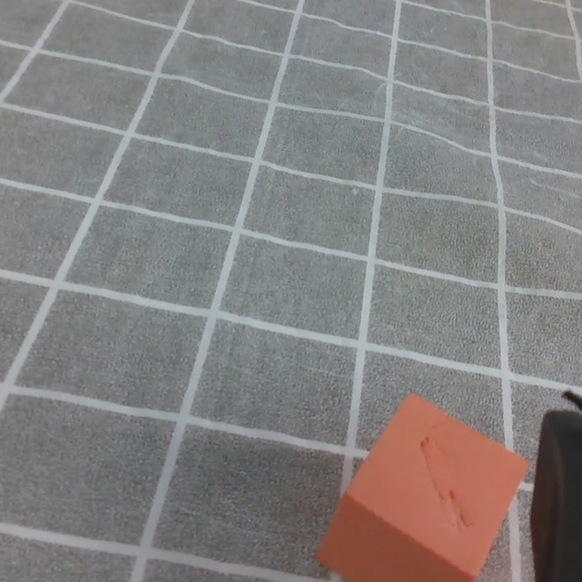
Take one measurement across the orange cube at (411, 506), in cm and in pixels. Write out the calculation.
Real size ≈ 3.4 cm
Endpoints: (355, 474), (490, 551)
Size in the image = √((490 - 355)² + (551 - 474)²) = 155 px
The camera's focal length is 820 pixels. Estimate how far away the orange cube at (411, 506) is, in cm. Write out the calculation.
Distance from the camera = focal length · real size / size in the image = 820 · 3.4 / 155 = 18.0 cm
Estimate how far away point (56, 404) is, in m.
0.220
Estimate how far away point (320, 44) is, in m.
0.381
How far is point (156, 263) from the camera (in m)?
0.264
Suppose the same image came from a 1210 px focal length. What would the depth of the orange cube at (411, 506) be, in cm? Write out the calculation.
Distance from the camera = focal length · real size / size in the image = 1210 · 3.4 / 155 = 26.5 cm
